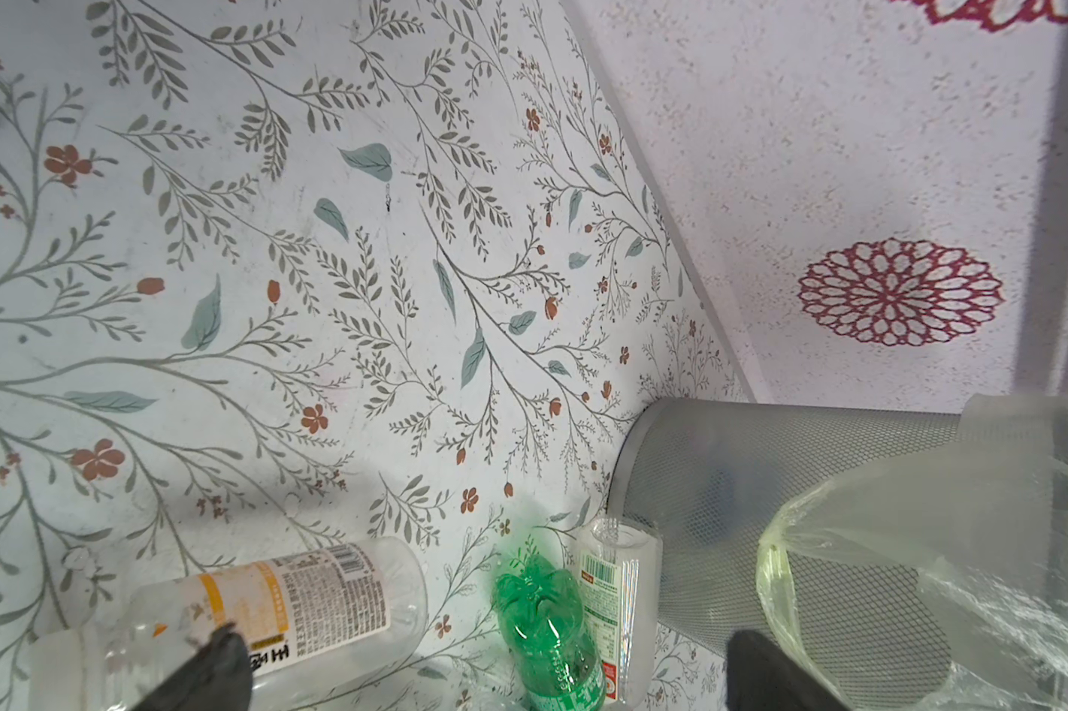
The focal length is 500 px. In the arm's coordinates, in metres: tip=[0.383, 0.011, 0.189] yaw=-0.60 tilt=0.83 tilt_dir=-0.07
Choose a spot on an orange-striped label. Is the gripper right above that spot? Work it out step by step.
Orange-striped label: at (284, 604)
Where the gripper would land: (204, 467)
Error right in the picture ≈ 0.016 m
Error up in the picture ≈ -0.048 m
Picture right, in the arm's axes = (cos(yaw), sin(yaw)) = (cos(-0.60), sin(-0.60)) = (0.825, -0.565)
Picture up, in the arm's axes = (-sin(yaw), cos(yaw)) = (0.565, 0.825)
Move = error right × picture right + error up × picture up = 0.016 × (0.825, -0.565) + (-0.048) × (0.565, 0.825) = (-0.014, -0.049) m
New position = tip + move = (0.383, 0.011) + (-0.014, -0.049) = (0.369, -0.038) m
Distance to move = √((-0.014)² + (-0.049)²) = 0.051 m
Lined up (within 0.02 m)? 0.051 ≥ 0.02, so no
